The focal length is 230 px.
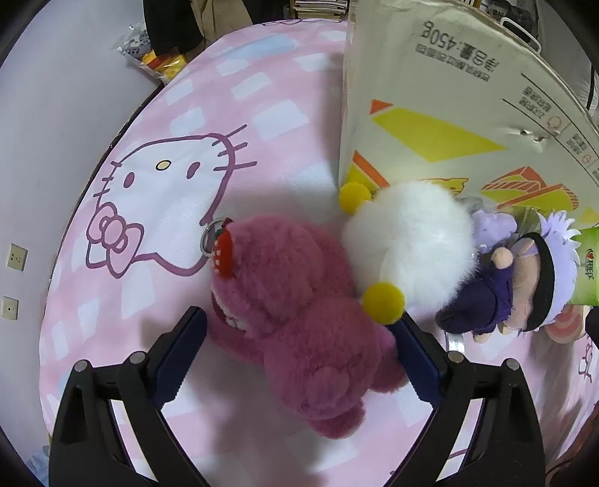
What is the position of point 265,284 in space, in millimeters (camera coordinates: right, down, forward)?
(-11, 14, 78)

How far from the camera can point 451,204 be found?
0.268ft

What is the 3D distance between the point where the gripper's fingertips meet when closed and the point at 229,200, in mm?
74

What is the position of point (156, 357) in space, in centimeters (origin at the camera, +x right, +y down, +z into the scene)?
(-5.2, 4.2, 6.6)

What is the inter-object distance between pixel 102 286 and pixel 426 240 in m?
0.21

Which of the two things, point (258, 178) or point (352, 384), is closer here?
point (352, 384)

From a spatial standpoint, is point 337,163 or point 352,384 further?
point 337,163

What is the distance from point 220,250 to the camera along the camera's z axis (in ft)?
0.26

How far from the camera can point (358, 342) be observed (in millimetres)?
74

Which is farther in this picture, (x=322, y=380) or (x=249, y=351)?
(x=249, y=351)

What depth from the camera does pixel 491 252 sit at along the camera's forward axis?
3.97 inches

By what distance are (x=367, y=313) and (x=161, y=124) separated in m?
0.24

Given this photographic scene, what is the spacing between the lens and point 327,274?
8.9 centimetres

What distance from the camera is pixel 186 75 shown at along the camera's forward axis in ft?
0.70

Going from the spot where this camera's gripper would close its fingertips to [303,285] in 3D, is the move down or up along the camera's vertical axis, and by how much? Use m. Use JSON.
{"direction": "up", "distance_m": 0.020}

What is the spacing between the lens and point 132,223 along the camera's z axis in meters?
0.15

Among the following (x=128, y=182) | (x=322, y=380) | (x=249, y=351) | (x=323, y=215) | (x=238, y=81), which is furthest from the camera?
(x=238, y=81)

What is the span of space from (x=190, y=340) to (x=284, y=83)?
20.7cm

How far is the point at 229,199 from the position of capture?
0.452 ft

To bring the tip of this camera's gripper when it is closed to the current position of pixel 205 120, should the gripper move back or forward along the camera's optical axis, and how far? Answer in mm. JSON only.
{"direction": "forward", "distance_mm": 40}

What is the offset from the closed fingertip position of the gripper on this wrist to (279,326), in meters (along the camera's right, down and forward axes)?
(-0.006, -0.004, -0.049)

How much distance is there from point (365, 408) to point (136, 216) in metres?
0.20

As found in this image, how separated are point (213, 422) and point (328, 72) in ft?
0.94

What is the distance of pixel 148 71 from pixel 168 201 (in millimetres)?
930

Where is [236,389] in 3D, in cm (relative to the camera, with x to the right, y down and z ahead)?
(-3.3, 8.0, 10.6)

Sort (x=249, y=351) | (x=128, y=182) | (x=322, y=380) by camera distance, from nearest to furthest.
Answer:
(x=322, y=380) → (x=249, y=351) → (x=128, y=182)

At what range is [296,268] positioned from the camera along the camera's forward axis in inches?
3.20
